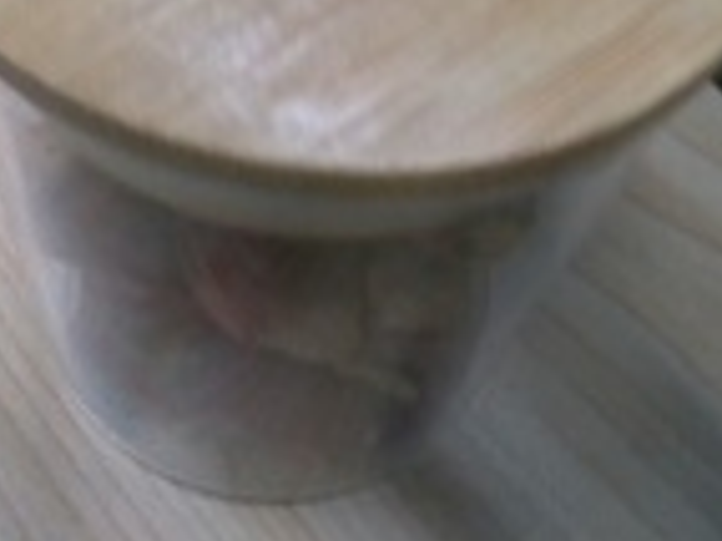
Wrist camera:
[request] What's the depth to pixel (295,351) (millimetres)?
[reply] 101
[request] Taking 50 mm as the threshold, is the round wooden lid at (320,123) beyond it from the camera? (Y/N)
[reply] Y
[request] Say how far pixel (189,523) is from pixel (426,442). Measure in millimetres.
[reply] 32
